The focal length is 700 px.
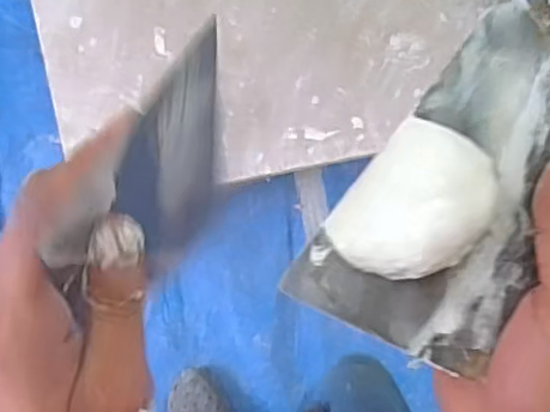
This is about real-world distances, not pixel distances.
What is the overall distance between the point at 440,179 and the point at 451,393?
10.6 centimetres

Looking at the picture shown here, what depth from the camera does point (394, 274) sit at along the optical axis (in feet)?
0.884

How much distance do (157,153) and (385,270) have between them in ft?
0.317

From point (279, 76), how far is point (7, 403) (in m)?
0.759

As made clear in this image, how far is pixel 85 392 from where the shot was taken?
25.9 centimetres

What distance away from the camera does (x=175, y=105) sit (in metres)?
0.268

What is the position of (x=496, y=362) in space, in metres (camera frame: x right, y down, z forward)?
(0.095, 0.066, 0.284)

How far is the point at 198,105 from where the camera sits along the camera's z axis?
282 mm

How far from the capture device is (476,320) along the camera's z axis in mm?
288

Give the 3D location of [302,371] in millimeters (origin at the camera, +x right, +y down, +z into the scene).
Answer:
(60, 336, 1388)

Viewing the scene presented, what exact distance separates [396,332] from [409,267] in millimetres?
37

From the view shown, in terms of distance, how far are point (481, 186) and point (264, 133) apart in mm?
718

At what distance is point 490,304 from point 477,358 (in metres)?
0.024

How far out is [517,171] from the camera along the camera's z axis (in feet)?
0.932

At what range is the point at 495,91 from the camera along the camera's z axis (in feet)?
0.920

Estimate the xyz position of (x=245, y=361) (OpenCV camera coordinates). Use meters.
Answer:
(-0.055, 0.314, 1.401)

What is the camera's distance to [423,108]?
0.918 feet

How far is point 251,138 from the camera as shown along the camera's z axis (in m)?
0.964
